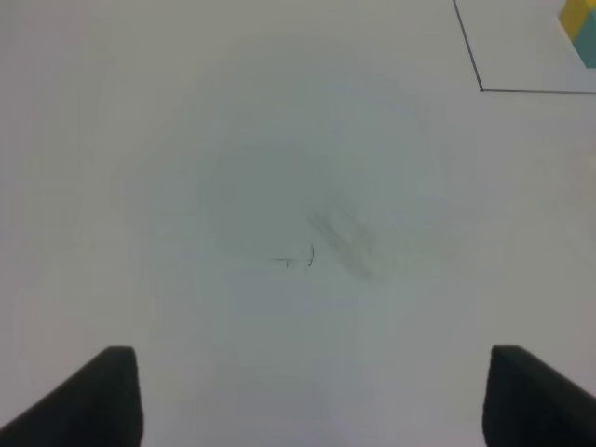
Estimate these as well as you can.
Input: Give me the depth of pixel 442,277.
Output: Around 39.6 centimetres.
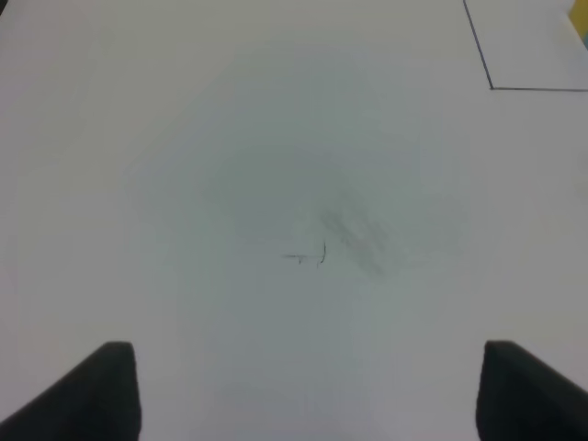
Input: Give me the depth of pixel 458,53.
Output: Around 52.3 centimetres.
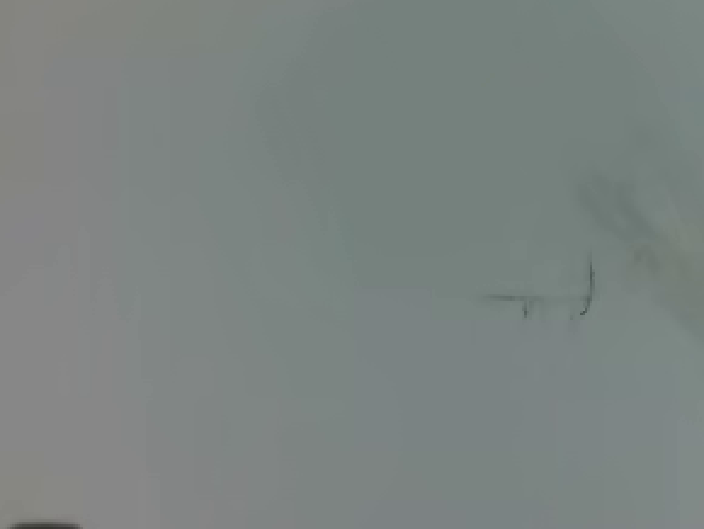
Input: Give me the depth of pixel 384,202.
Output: Around 41.6 centimetres.
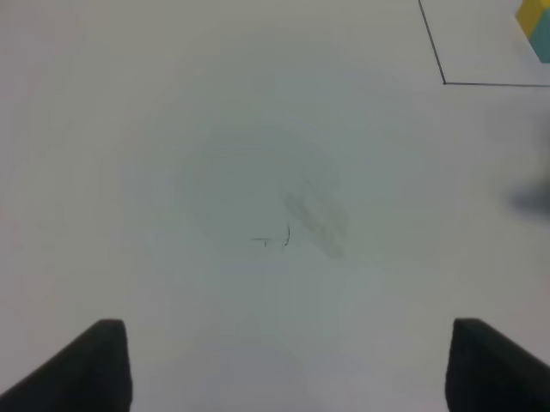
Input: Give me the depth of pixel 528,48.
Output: Around 53.6 centimetres.
